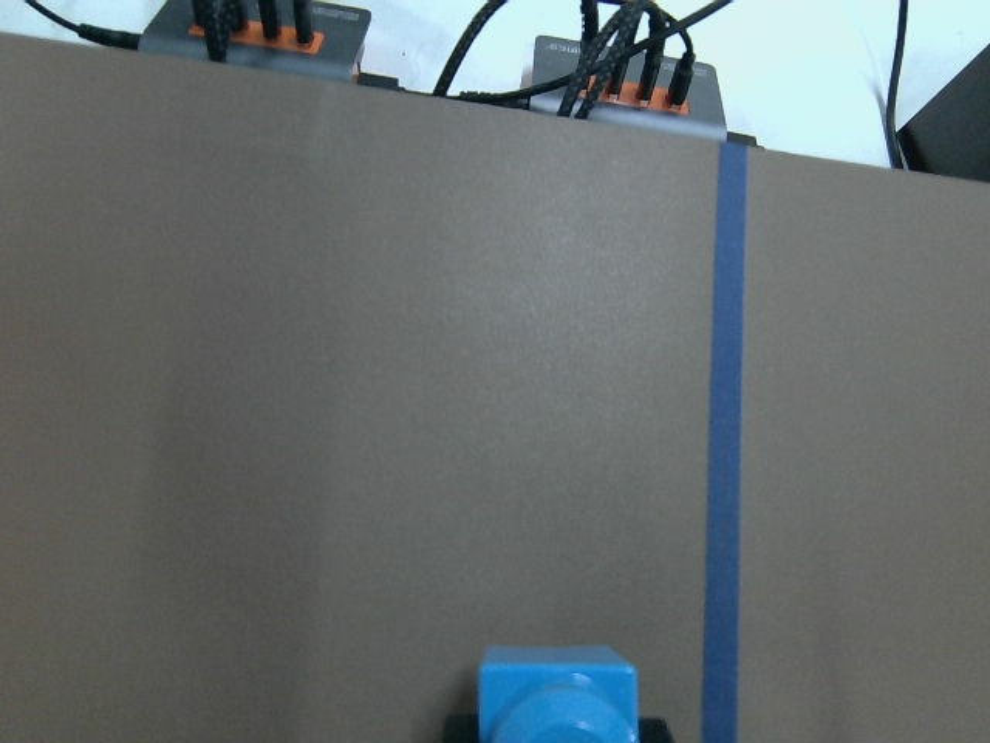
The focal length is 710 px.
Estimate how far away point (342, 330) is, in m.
0.21
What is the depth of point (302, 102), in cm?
23.5
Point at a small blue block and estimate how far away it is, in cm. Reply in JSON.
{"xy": [542, 695], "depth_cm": 13.9}
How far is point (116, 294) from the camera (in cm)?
20.9
